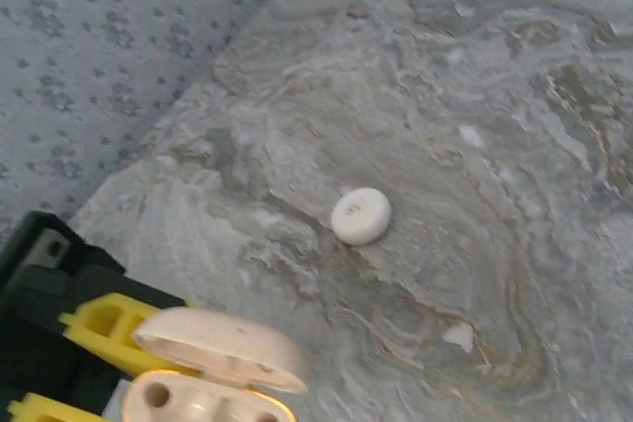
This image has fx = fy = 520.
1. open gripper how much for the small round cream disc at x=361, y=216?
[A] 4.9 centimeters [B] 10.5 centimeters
[A]
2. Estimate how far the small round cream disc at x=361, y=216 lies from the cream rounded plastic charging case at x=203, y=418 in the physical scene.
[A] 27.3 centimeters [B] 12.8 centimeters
[A]
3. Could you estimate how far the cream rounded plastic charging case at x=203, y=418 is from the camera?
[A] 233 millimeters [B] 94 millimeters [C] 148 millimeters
[C]
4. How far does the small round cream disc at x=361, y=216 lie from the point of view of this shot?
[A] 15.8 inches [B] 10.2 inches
[A]
